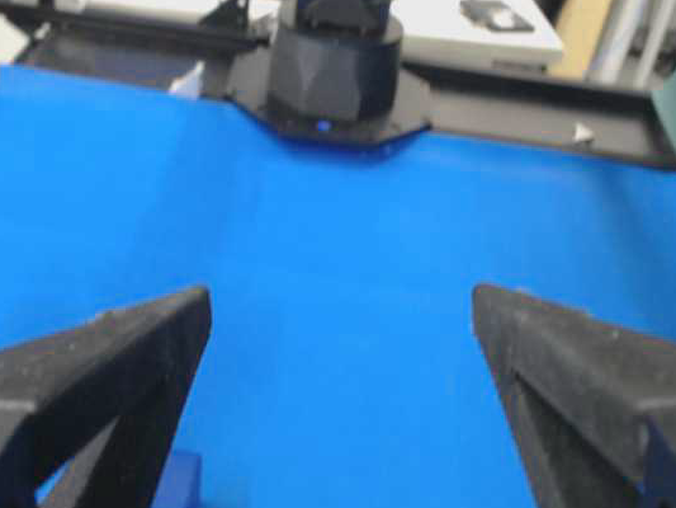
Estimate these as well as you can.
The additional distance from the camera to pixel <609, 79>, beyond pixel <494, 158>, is 72.4 in.
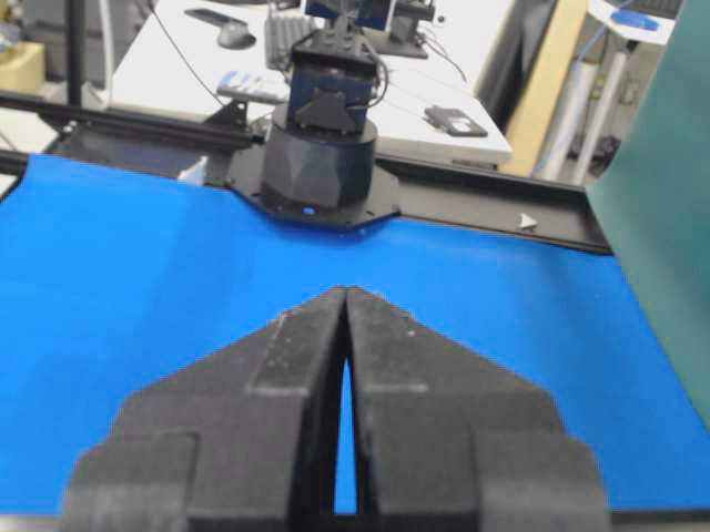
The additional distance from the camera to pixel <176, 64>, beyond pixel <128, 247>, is 21.5 in.
